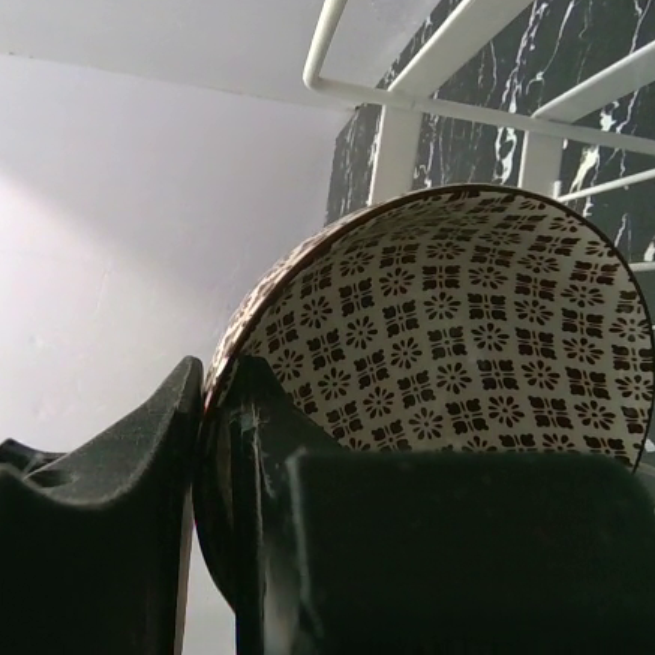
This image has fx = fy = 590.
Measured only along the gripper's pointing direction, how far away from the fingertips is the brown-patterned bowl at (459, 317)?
2.4 cm
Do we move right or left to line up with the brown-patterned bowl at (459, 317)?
Right
